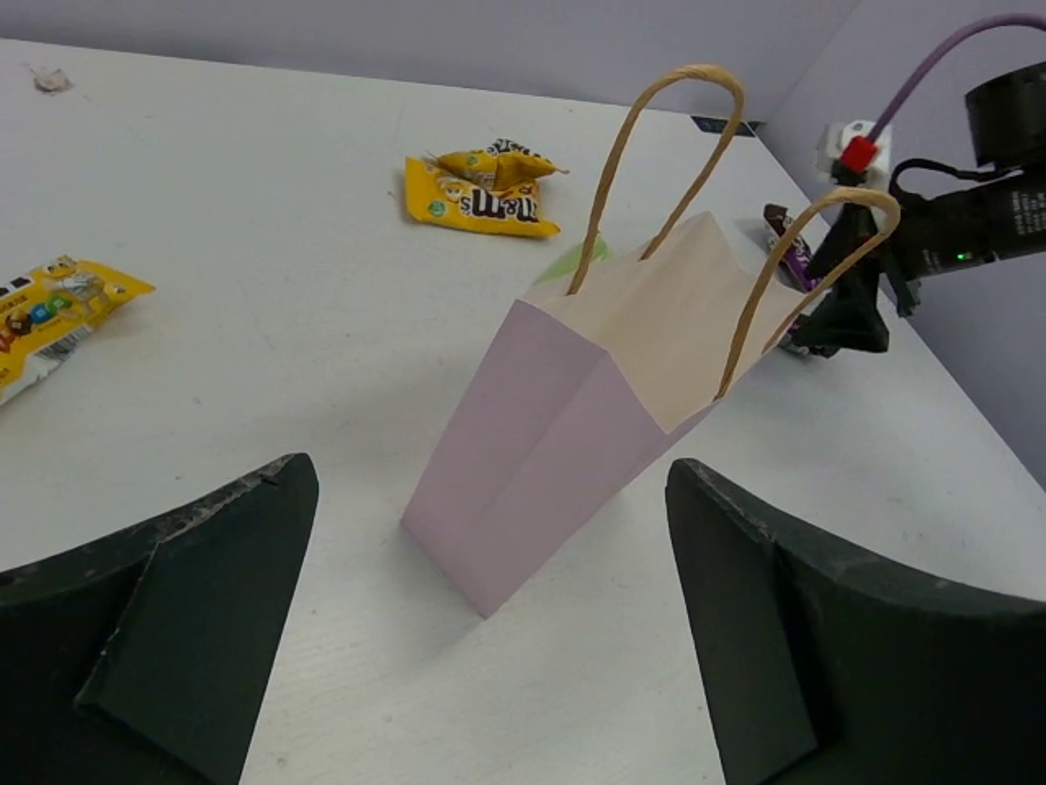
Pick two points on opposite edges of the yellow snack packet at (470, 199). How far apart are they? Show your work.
True size ≈ 12.2 cm
Opposite edges: (406, 188), (539, 212)
Apparent size = √((539 - 406)² + (212 - 188)²) = 135 px
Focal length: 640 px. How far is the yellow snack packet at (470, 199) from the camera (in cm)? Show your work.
Distance from the camera = focal length × true size / apparent size = 640 × 12.2 / 135 = 57.8 cm
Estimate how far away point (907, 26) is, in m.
0.779
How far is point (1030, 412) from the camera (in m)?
0.718
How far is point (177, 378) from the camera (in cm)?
39.9
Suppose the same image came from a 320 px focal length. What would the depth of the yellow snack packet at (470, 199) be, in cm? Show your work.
Distance from the camera = focal length × true size / apparent size = 320 × 12.2 / 135 = 28.9 cm
